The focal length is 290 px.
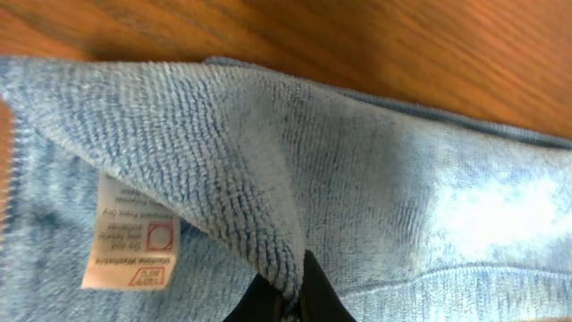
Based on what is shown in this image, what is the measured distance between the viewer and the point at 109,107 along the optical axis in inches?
3.62

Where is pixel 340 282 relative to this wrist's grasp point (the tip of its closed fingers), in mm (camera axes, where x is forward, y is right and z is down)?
(35, 24, 20)

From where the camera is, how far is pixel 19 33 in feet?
0.326

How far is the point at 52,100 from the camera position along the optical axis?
0.087m

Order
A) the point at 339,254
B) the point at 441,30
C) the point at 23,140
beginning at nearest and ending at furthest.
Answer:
1. the point at 23,140
2. the point at 339,254
3. the point at 441,30

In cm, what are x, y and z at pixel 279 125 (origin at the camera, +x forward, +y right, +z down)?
(11.9, -0.4, -1.5)

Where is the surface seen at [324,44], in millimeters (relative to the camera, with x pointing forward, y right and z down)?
(135, 17, -55)

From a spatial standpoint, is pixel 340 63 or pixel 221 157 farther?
pixel 340 63

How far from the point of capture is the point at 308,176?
0.408 ft

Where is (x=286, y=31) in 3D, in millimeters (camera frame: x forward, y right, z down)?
(129, -1, -58)

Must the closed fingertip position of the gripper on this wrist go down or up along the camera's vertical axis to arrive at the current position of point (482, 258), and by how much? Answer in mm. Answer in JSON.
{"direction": "down", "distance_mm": 19}

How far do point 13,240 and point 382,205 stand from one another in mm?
140

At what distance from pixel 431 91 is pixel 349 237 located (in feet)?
0.299

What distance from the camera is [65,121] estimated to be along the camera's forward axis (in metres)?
0.088

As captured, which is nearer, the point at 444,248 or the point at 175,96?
the point at 175,96

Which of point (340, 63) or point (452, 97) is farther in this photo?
point (452, 97)

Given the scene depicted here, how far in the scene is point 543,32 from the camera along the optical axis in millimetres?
182

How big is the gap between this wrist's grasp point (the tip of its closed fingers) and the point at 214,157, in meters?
0.043

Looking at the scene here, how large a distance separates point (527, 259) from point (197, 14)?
0.215 meters

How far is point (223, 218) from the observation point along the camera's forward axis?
0.089 m

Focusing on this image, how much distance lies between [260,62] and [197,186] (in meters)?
0.063

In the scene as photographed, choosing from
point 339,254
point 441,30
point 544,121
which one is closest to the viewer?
point 339,254

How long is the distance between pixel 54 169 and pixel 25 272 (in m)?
0.035

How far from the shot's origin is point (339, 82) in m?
0.139

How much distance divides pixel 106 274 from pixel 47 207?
0.098 feet

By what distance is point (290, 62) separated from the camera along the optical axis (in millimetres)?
131

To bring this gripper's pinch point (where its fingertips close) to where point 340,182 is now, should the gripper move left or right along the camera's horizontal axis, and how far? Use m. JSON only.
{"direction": "right", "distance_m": 0.024}
